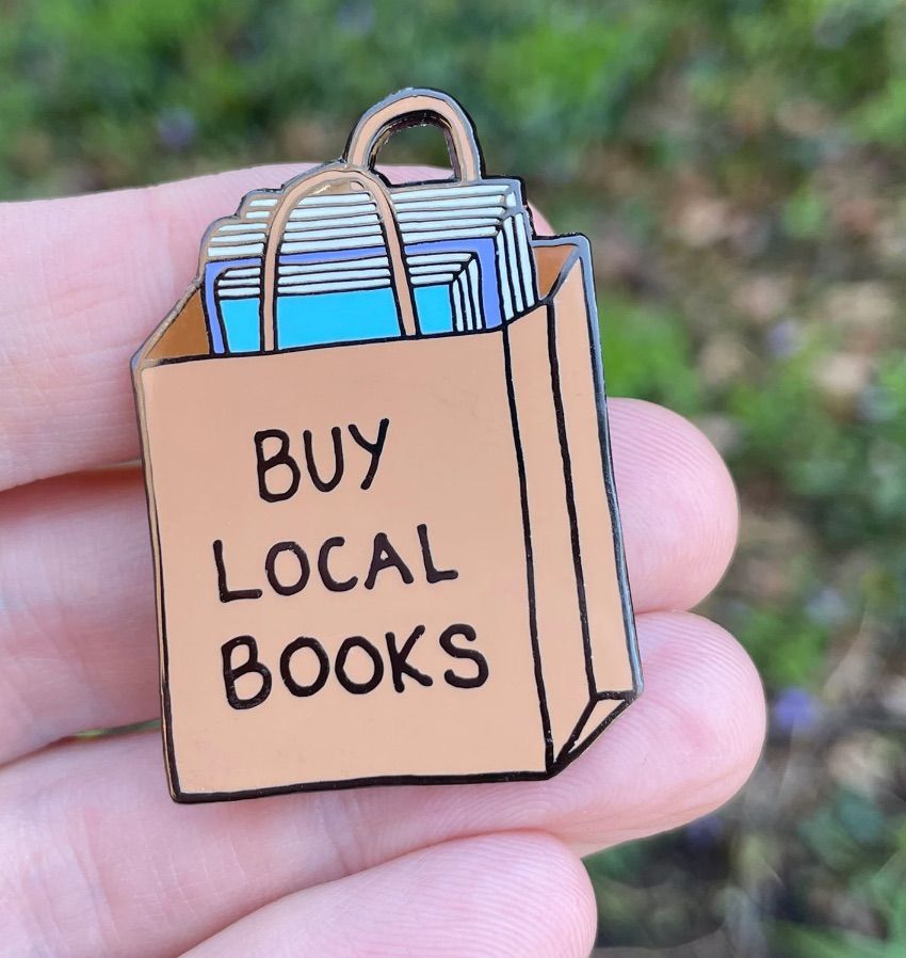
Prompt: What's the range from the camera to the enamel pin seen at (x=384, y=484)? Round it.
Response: about 11 centimeters

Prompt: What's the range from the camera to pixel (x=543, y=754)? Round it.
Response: about 10 centimeters

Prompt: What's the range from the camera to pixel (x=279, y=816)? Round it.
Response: about 11 centimeters

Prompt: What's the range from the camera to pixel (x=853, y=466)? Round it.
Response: about 15 centimeters

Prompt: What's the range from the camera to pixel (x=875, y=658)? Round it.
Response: about 14 centimeters

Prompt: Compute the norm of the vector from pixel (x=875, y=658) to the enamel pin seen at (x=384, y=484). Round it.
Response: about 6 centimeters

